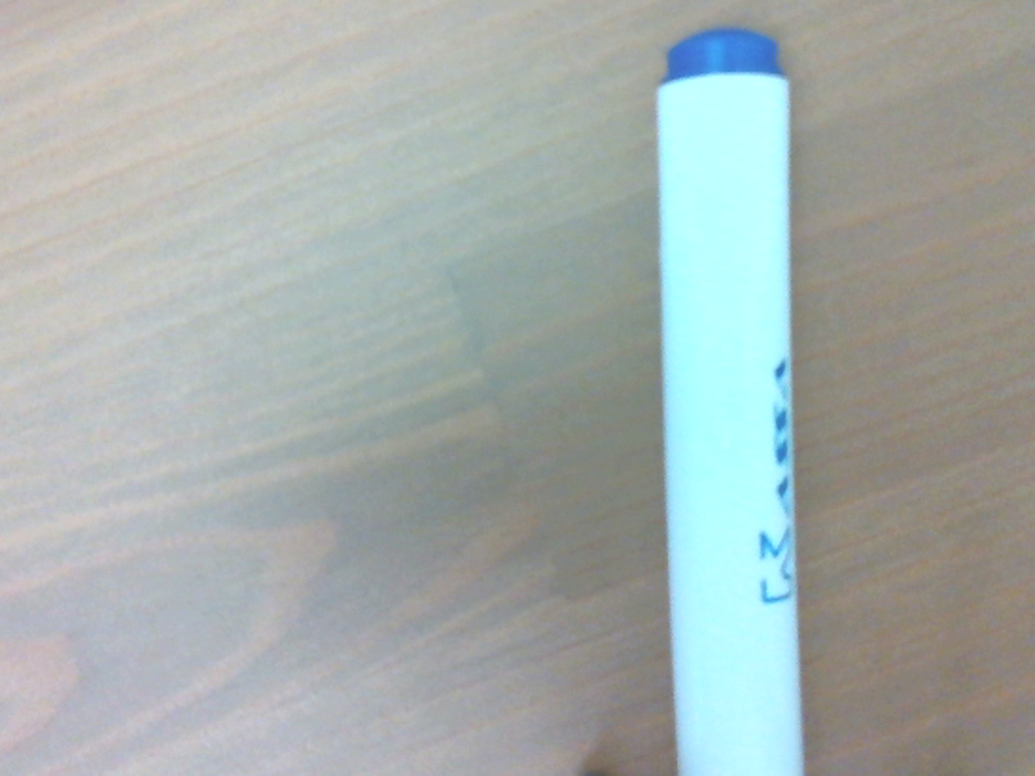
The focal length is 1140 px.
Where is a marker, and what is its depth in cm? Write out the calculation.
Pixel: (721, 95)
Edge pixels: (665, 404), (790, 401)
Apparent size = √((790 - 665)² + (404 - 401)²) = 125 px
True size ≈ 1.4 cm
Depth = focal length × true size / apparent size = 1140 × 1.4 / 125 = 12.8 cm
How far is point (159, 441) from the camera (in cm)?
14.7
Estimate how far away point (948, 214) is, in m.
0.142
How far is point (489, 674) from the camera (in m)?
0.146
